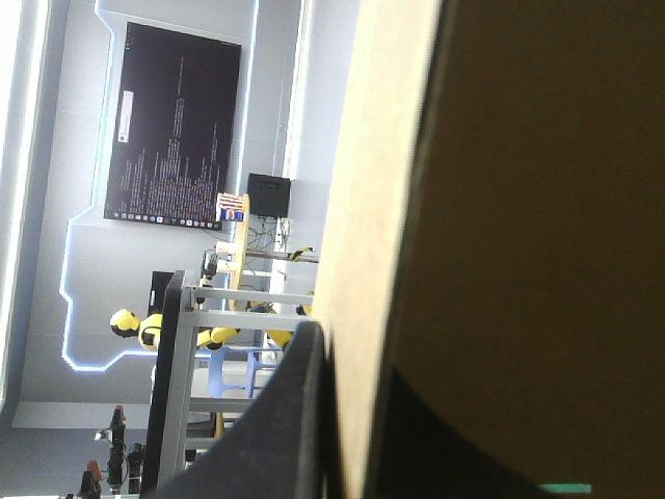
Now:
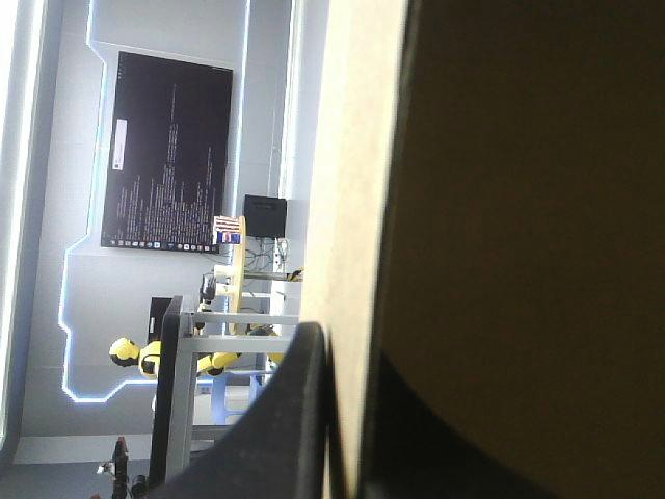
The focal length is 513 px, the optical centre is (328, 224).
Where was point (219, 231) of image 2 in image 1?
[223, 208]
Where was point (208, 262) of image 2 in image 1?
[210, 238]
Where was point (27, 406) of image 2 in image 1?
[27, 372]
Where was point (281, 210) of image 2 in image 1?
[284, 190]
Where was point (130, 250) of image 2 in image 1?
[133, 223]
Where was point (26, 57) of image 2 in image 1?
[34, 24]
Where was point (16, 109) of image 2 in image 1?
[22, 76]
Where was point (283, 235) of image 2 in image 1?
[285, 215]
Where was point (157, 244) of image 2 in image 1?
[160, 219]
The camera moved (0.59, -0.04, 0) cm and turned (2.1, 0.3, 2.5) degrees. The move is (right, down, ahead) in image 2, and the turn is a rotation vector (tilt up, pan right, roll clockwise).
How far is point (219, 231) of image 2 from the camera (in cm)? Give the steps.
Match in image 1: (223, 208)
Lens distortion: small
Corrected for the turn = (223, 208) rotated by (-2.1, -0.3, -2.5) degrees = (220, 231)
Parallax in x = 220 − 219 = 1 px, too small to triangulate
Estimated depth ≈ 486.0 cm
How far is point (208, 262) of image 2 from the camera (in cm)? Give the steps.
Match in image 1: (210, 238)
Lens distortion: small
Corrected for the turn = (210, 238) rotated by (-2.1, -0.3, -2.5) degrees = (208, 262)
Parallax in x = 208 − 208 = 0 px, too small to triangulate
Estimated depth ≈ 570.7 cm
